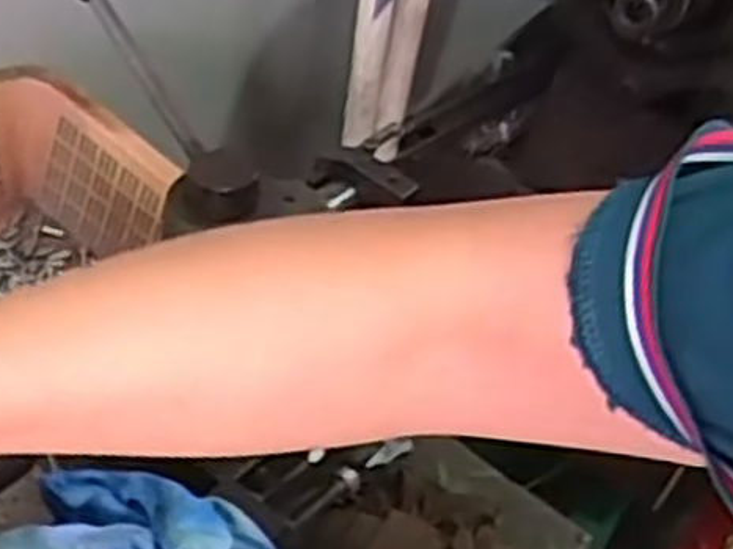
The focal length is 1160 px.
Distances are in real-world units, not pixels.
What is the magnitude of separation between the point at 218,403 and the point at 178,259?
43mm

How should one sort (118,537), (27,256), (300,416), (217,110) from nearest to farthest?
(300,416) → (118,537) → (27,256) → (217,110)

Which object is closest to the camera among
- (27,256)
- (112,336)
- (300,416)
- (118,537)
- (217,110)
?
(112,336)

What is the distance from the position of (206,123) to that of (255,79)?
0.08m

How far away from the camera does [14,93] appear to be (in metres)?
0.82

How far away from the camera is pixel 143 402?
0.32 m

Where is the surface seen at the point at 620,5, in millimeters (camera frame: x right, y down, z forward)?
(167, -179, 827)

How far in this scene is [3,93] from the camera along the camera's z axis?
81.9 cm

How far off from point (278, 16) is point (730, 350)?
124.6 centimetres

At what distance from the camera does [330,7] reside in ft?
4.82

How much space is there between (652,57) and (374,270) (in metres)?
0.60

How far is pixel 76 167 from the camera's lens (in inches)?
33.08

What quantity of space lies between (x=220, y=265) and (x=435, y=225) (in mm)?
65

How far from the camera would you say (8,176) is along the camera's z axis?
854mm

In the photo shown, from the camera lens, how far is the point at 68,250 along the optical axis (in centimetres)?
86.1

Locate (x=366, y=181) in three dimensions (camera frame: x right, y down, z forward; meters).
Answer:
(-0.001, -0.050, 0.636)

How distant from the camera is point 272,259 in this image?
33.1cm

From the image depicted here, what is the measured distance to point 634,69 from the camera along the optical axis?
0.89 meters

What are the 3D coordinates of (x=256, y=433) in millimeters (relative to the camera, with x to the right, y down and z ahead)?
(-33, 48, 346)

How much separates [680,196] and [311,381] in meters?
0.11

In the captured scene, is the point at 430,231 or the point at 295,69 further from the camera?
the point at 295,69

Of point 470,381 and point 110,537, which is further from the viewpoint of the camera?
point 110,537
